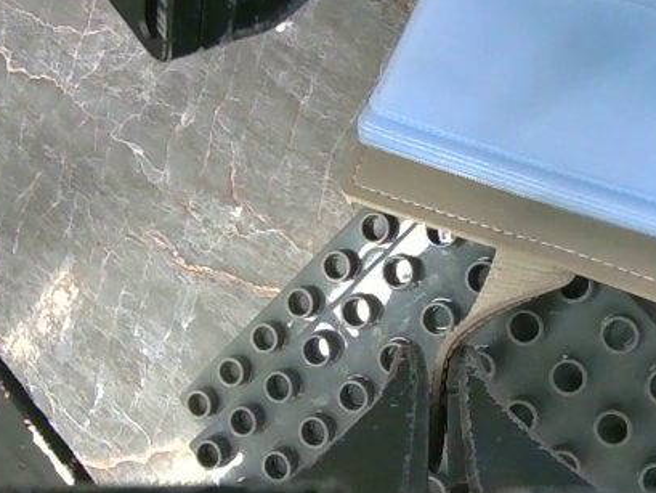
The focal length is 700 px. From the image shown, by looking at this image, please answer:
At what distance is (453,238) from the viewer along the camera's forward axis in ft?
0.568

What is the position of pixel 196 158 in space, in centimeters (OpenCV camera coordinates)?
(-4.1, -2.8, 23.5)

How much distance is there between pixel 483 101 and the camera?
0.513 ft

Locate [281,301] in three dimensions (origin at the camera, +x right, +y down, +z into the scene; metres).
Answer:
(-0.013, 0.016, 0.211)

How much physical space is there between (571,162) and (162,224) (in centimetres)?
14.3

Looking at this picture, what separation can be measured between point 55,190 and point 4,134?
0.030m

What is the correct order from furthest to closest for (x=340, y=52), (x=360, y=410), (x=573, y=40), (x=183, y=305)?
(x=183, y=305) → (x=340, y=52) → (x=360, y=410) → (x=573, y=40)

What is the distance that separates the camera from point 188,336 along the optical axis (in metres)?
0.239

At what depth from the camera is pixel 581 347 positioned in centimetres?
16.1

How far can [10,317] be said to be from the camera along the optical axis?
27.3 centimetres

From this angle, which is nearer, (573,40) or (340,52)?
(573,40)

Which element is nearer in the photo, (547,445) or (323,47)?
(547,445)

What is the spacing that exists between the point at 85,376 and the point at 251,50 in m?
0.127

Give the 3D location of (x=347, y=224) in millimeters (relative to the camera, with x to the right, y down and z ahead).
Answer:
(7, -7, 212)

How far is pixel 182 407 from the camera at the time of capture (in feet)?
0.789

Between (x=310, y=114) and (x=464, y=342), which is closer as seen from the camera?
(x=464, y=342)

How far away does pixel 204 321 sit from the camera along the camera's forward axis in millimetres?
236

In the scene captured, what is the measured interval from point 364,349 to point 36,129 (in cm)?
15.1

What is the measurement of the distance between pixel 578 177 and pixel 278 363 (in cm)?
10.0

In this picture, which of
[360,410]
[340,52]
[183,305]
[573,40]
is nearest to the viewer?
[573,40]

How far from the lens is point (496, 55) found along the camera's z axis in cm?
15.9

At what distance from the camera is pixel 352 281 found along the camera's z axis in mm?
197

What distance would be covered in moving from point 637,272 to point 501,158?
0.041m
